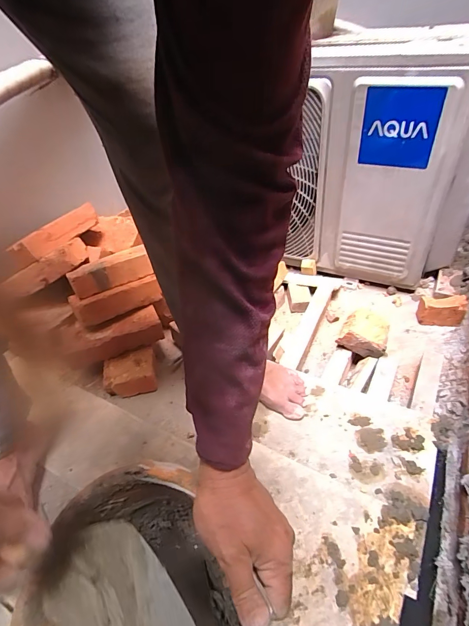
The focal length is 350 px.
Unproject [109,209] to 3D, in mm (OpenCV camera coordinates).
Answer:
(-320, -262, 943)

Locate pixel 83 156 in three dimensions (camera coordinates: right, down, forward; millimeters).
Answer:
(-373, -384, 922)

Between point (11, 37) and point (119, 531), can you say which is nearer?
point (119, 531)

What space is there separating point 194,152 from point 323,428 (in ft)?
1.75

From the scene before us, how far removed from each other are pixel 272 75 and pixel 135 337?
59.5 cm

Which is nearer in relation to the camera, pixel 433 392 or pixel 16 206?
pixel 433 392

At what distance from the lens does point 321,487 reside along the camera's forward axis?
0.53 metres

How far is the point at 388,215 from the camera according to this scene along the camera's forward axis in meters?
0.85

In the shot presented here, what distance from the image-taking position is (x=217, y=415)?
0.906 ft

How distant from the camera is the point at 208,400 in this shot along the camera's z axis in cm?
27.9

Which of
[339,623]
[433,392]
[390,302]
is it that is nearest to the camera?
[339,623]

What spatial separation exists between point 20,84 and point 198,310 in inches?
29.24

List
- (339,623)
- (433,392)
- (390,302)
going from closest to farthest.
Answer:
1. (339,623)
2. (433,392)
3. (390,302)

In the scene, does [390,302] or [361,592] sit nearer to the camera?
[361,592]

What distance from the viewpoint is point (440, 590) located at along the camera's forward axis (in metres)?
0.47

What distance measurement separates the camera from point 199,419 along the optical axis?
11.37 inches

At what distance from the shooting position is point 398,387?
0.75 meters

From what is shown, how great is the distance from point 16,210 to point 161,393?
0.56 m

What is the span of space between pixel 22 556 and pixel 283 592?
19.4cm

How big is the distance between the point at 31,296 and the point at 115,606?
2.114ft

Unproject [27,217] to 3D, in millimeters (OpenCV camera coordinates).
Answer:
(-489, -220, 874)

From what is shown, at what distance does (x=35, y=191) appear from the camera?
0.88m

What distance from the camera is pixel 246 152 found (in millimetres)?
224
